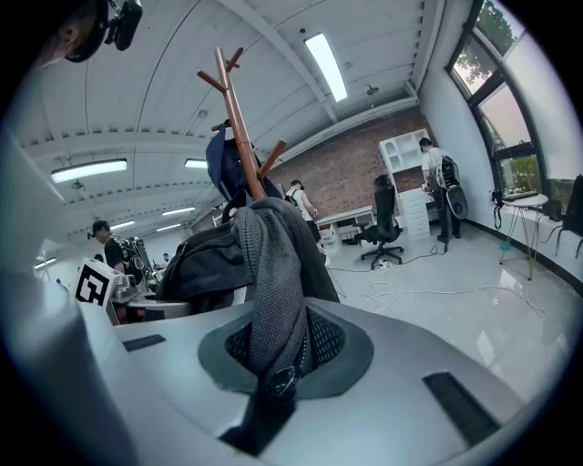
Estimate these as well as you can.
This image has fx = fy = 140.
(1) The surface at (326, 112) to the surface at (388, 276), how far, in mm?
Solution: About 3114 millimeters
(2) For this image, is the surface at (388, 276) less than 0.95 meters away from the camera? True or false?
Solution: False
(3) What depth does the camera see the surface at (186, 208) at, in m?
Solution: About 4.19 meters
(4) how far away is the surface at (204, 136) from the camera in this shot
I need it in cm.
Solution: About 191 centimeters
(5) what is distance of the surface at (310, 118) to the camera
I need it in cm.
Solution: About 238 centimeters
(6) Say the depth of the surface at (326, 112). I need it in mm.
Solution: About 2246 millimeters
